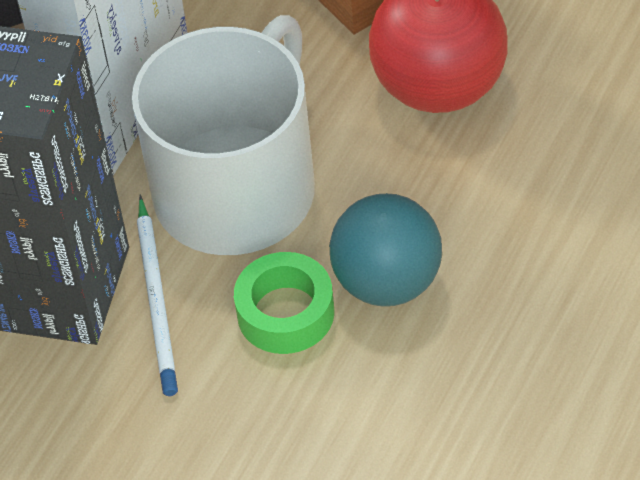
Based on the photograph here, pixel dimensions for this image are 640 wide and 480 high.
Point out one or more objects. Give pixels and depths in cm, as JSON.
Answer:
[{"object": "mug", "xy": [223, 114], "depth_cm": 113.7}]

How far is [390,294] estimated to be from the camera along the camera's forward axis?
1.04 metres

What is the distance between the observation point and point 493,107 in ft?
3.76

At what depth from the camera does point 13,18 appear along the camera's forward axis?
3.942 ft

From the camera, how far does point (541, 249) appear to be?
108.8 centimetres

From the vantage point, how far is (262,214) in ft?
3.54

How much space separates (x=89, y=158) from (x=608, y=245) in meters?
0.27

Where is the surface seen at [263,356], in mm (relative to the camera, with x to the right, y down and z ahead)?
(-28, 58, 1059)

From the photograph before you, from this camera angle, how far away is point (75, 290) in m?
1.03

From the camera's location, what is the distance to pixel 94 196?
102.9 cm

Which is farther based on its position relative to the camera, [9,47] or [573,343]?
[573,343]

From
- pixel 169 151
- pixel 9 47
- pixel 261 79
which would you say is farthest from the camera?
pixel 261 79

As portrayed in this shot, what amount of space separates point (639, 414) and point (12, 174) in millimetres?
323

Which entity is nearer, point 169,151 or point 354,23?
point 169,151

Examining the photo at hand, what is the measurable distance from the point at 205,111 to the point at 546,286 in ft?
0.68

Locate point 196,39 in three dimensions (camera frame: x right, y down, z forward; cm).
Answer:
(-6.4, -10.3, 108.6)

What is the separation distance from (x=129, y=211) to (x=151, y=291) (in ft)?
0.20

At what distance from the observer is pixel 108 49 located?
1081 millimetres
